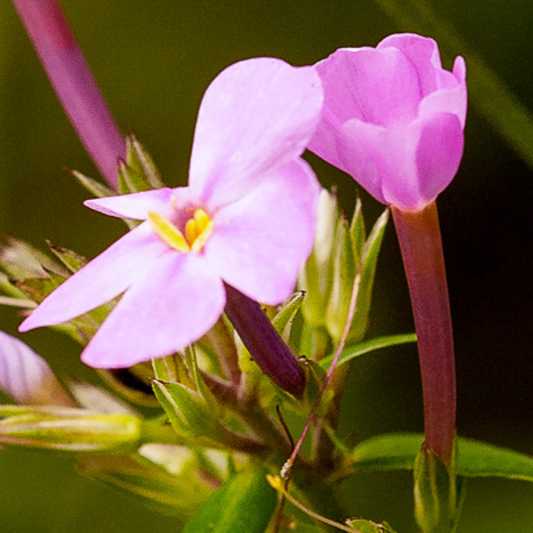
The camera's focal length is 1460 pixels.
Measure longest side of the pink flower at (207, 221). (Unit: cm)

Probably 2.6 cm.

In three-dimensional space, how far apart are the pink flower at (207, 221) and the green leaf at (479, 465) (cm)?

~4.3 cm

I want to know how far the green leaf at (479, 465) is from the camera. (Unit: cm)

Somewhere near 13.8 cm.

